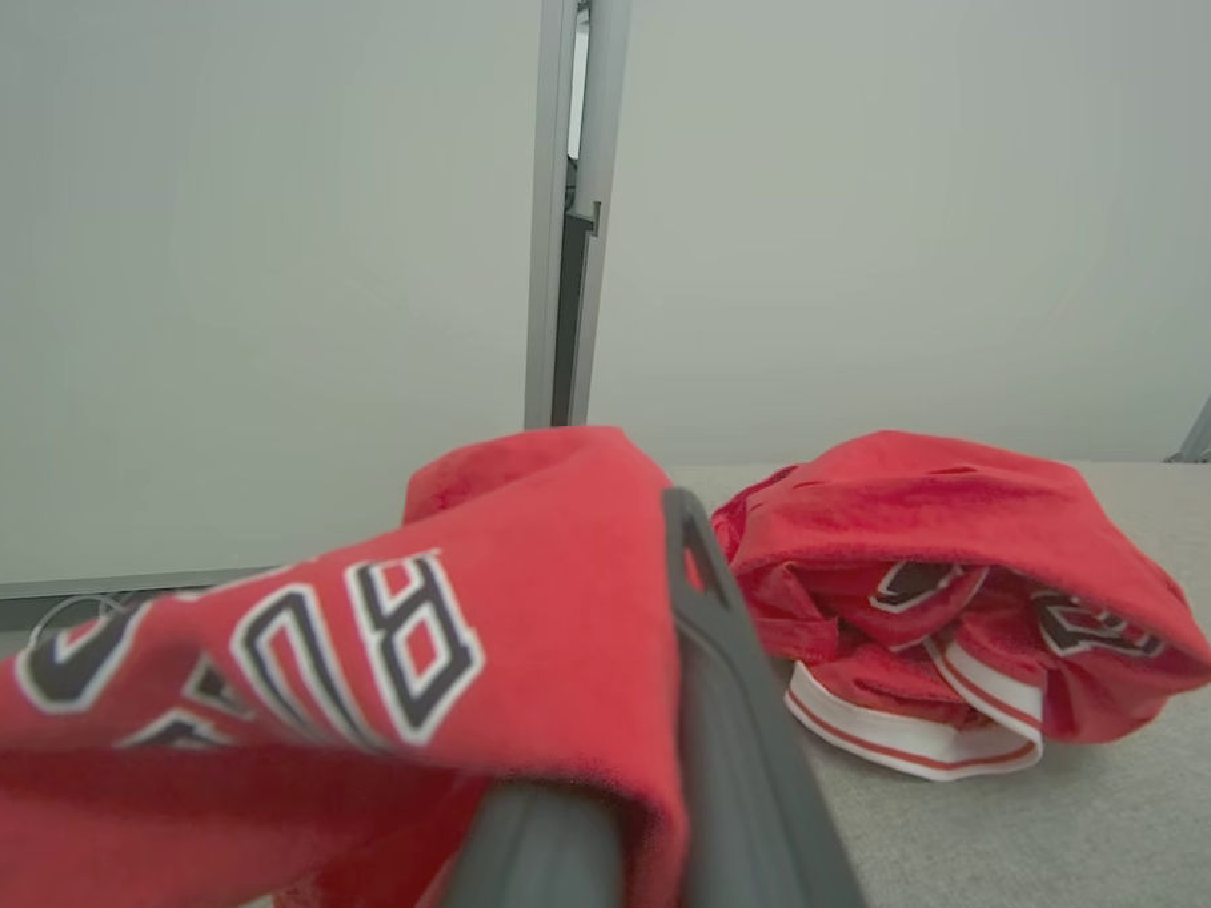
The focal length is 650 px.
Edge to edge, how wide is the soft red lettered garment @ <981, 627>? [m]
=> 0.123
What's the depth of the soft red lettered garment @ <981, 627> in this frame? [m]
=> 0.227
